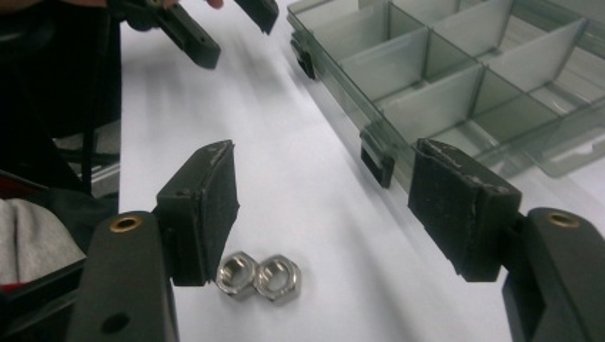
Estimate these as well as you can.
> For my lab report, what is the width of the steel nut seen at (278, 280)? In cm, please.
2.3 cm.
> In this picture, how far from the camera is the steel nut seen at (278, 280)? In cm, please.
15.5 cm.
